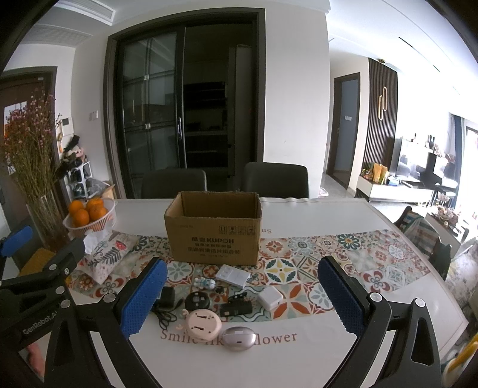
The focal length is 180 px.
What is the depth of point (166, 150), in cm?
163.9
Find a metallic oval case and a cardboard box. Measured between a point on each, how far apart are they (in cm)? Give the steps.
Metallic oval case: at (238, 338), depth: about 27.0 cm
Cardboard box: at (209, 226), depth: about 41.5 cm
Offset in the image plane: about 20.4 cm
Depth offset = 41.5 - 27.0 = 14.5 cm
Straight-line distance = sqrt(offset in the image plane^2 + depth offset^2) = sqrt(20.4^2 + 14.5^2) = 25.0 cm
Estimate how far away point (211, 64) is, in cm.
141.5
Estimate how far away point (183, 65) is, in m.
1.244
